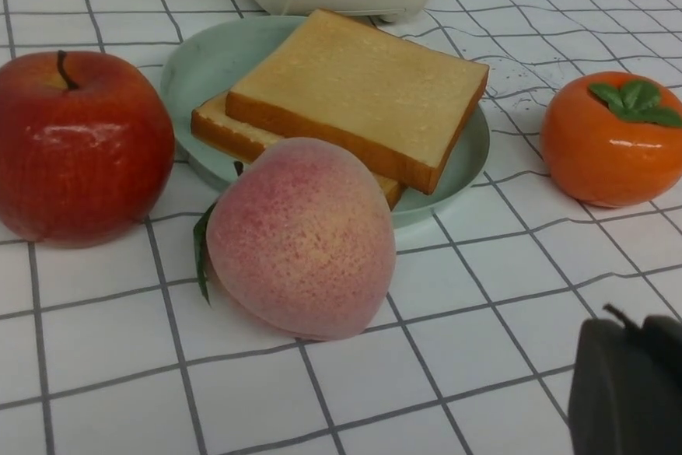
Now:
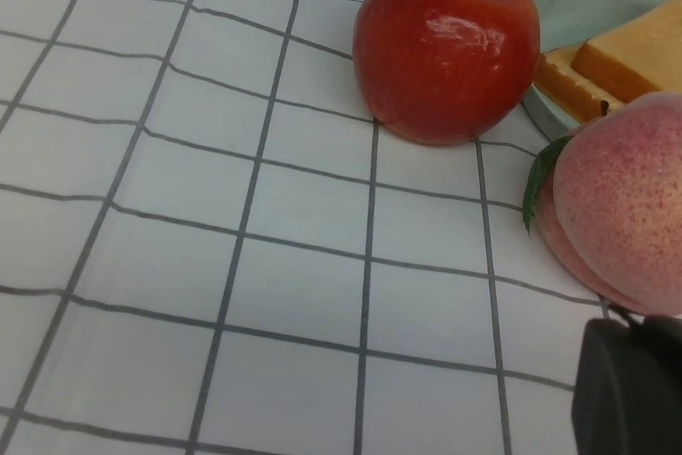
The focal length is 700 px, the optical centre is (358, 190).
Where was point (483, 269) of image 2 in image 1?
[173, 359]
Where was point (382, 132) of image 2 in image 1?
[39, 249]
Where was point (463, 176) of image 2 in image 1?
[138, 264]
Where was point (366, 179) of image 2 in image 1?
[29, 308]
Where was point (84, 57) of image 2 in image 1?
out of view
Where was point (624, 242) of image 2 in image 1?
[280, 297]
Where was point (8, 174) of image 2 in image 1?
out of view
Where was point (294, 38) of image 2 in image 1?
out of view
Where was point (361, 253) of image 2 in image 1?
[37, 395]
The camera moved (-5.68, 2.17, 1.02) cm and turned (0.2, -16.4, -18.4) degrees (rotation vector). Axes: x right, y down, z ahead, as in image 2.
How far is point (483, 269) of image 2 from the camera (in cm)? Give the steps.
Match in image 1: (173, 359)
Lens distortion: small
Without the rotation = (173, 359) rotated by (-0.2, 16.4, 18.4) degrees = (332, 321)
Shift in x = 332 − 483 = -151 px
Pixels from centre = 332 − 358 = -26 px
Depth = (focal length × move right − pixels from centre × move ahead) / shift = (700 × (-5.68) − (-26) × 1.02) / (-151) = (-3976 − (-26.52)) / (-151) = -3949.48 / (-151) = 26.2 cm
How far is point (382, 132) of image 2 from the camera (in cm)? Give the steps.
Match in image 1: (39, 249)
Lens distortion: small
Without the rotation = (39, 249) rotated by (-0.2, 16.4, 18.4) degrees = (253, 182)
Shift in x = 253 − 382 = -129 px
Pixels from centre = 253 − 358 = -105 px
Depth = (focal length × move right − pixels from centre × move ahead) / shift = (700 × (-5.68) − (-105) × 1.02) / (-129) = (-3976 − (-107.1)) / (-129) = -3868.9 / (-129) = 30.0 cm
